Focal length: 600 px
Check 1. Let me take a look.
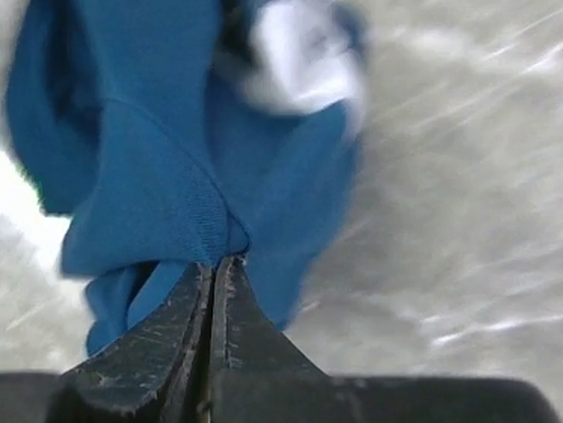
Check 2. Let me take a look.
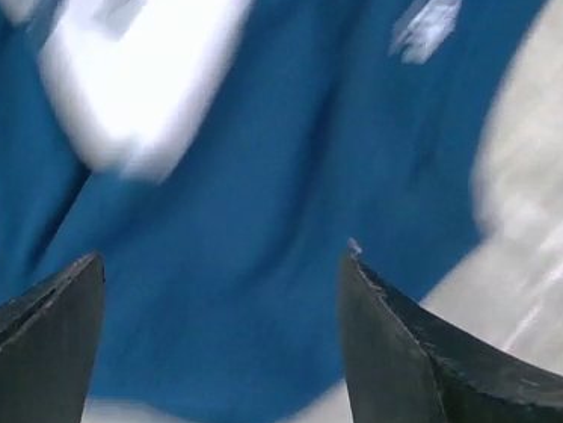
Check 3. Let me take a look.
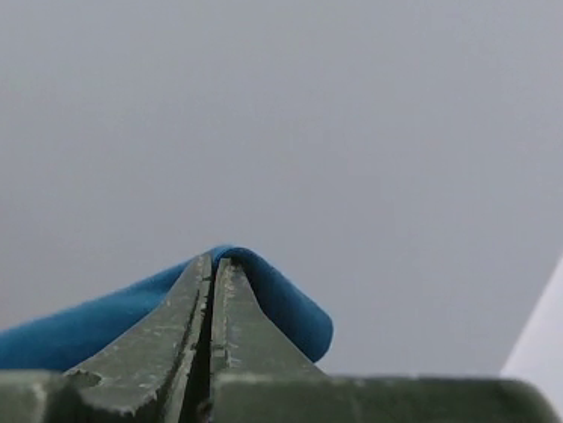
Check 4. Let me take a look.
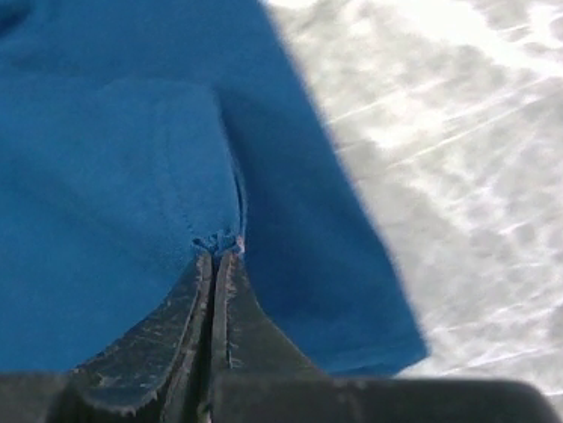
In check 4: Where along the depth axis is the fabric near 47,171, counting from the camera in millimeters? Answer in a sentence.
The depth is 256 mm.

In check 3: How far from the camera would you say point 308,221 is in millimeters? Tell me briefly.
Roughly 688 mm from the viewpoint.

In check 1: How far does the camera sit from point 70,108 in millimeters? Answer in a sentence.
The depth is 345 mm.

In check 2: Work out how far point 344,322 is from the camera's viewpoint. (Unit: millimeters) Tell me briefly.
137 mm, roughly.

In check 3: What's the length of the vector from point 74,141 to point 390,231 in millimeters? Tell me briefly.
Looks like 385 mm.

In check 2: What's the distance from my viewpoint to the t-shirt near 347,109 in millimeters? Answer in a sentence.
I'd estimate 277 mm.

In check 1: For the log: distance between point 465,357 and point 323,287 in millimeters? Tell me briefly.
About 105 mm.

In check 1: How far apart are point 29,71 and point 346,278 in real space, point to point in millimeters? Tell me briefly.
Around 243 mm.

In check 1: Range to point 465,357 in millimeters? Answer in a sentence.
It's roughly 410 mm from the lens.

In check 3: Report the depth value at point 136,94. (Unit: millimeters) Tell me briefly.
Approximately 676 mm.

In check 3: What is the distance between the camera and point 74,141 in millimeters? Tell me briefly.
Around 693 mm.

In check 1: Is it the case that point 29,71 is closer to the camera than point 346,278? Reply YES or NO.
YES

